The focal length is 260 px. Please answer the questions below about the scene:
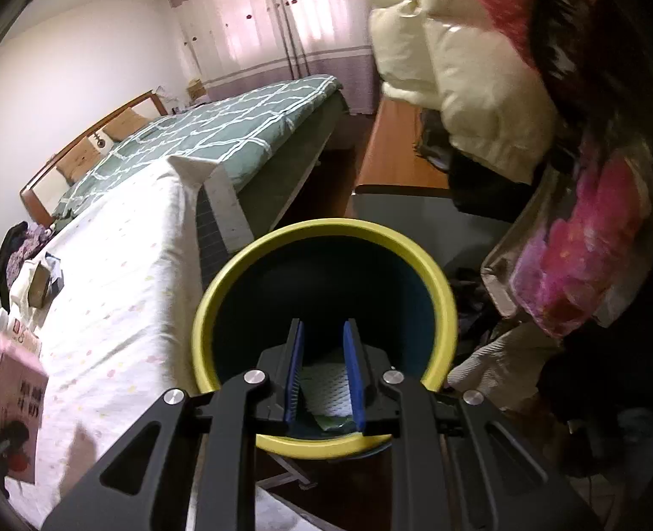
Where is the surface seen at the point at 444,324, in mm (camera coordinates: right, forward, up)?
(92, 186, -46)

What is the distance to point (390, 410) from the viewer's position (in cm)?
6.7

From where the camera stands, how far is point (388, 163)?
0.602 metres

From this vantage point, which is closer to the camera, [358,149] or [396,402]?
[396,402]

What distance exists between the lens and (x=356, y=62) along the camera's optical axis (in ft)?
6.724

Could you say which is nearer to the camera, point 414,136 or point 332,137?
point 414,136

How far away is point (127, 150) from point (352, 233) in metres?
2.407

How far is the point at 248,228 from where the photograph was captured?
0.610 metres

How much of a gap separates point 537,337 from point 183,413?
345 mm

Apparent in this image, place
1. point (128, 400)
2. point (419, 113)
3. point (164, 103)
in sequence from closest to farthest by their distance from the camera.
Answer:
point (128, 400) → point (419, 113) → point (164, 103)

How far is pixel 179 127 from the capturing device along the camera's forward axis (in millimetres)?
1663

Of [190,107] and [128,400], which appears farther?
[190,107]

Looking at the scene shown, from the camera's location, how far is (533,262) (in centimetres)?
16.0

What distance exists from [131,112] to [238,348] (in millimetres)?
3029

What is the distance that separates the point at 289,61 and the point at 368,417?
3.154m

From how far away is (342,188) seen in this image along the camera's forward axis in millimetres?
1704

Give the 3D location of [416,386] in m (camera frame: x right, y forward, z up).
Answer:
(0.028, 0.072, -0.038)

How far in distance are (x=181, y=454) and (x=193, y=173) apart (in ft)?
1.661

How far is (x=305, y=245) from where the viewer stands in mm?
300

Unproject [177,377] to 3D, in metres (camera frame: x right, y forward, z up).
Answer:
(-0.112, 0.162, -0.086)

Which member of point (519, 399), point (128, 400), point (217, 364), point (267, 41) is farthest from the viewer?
point (267, 41)

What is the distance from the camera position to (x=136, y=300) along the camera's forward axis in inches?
7.88

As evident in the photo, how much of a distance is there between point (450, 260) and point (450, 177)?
0.356 m
